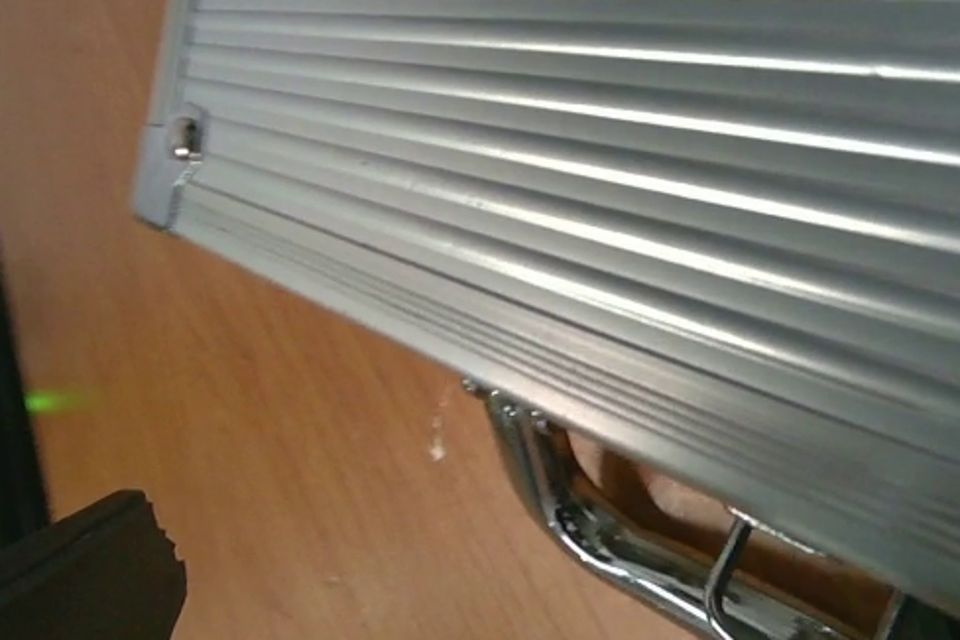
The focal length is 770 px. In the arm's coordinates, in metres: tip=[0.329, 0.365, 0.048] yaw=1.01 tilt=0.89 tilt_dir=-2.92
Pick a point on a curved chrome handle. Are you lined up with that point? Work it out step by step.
Curved chrome handle: at (748, 625)
Where the gripper would land, going straight down: (679, 500)
Offset right in the image ≈ 0.013 m
Offset up in the image ≈ -0.015 m
Image right, in the arm's axes = (cos(yaw), sin(yaw)) = (cos(1.01), sin(1.01)) = (0.532, 0.847)
Image up, in the arm's axes = (-sin(yaw), cos(yaw)) = (-0.847, 0.532)
Move = offset right × image right + offset up × image up = 0.013 × (0.532, 0.847) + (-0.015) × (-0.847, 0.532) = (0.020, 0.003) m
Target = tip + move = (0.329, 0.365) + (0.020, 0.003) = (0.349, 0.368) m
Length of the move = √(0.020² + 0.003²) = 0.02022 m
Lined up (within 0.02 m)? 0.02022 ≥ 0.02, so no
